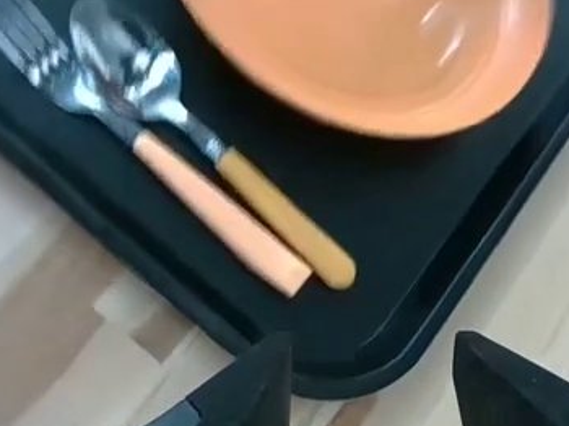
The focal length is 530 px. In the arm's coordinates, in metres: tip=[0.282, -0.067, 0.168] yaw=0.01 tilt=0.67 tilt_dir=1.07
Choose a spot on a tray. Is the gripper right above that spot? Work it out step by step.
Tray: pixel (416, 202)
Going straight down, the gripper lands at: (230, 375)
Gap right in the picture ≈ 0.108 m
Gap up in the picture ≈ 0.104 m
Picture right, in the arm's axes = (cos(yaw), sin(yaw)) = (cos(0.01), sin(0.01)) = (1.000, 0.010)
Picture up, in the arm's axes = (-sin(yaw), cos(yaw)) = (-0.010, 1.000)
Move = gap right * picture right + gap up * picture up = 0.108 * (1.000, 0.010) + 0.104 * (-0.010, 1.000) = (0.107, 0.105) m
New position = tip + move = (0.282, -0.067) + (0.107, 0.105) = (0.389, 0.038) m
Distance to move = sqrt(0.107^2 + 0.105^2) = 0.150 m
Lined up (within 0.02 m)? 0.150 >= 0.02, so no
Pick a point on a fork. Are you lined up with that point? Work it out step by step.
Fork: pixel (8, 18)
Going straight down, the gripper lands at: (230, 375)
Gap right in the picture ≈ -0.118 m
Gap up in the picture ≈ 0.173 m
Picture right, in the arm's axes = (cos(yaw), sin(yaw)) = (cos(0.01), sin(0.01)) = (1.000, 0.010)
Picture up, in the arm's axes = (-sin(yaw), cos(yaw)) = (-0.010, 1.000)
Move = gap right * picture right + gap up * picture up = -0.118 * (1.000, 0.010) + 0.173 * (-0.010, 1.000) = (-0.120, 0.172) m
New position = tip + move = (0.282, -0.067) + (-0.120, 0.172) = (0.162, 0.105) m
Distance to move = sqrt((-0.120)^2 + 0.172^2) = 0.210 m
Lined up (within 0.02 m)? 0.210 >= 0.02, so no
